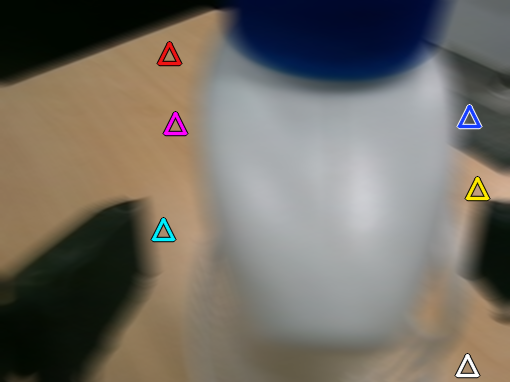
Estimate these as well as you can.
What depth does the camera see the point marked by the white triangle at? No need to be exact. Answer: The point marked by the white triangle appears at a camera distance of 8 inches.
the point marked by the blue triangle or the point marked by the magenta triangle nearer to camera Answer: Out of the point marked by the blue triangle and the point marked by the magenta triangle, closest to the camera is the point marked by the magenta triangle.
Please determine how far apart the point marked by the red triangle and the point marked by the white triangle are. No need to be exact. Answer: The distance from the point marked by the red triangle to the point marked by the white triangle is 18 inches.
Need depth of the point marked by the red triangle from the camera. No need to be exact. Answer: The depth of the point marked by the red triangle is 18 inches.
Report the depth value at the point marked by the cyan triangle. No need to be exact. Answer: The point marked by the cyan triangle sits 11 inches from the camera.
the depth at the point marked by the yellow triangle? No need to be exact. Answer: The z-distance from the camera to the point marked by the yellow triangle is 12 inches.
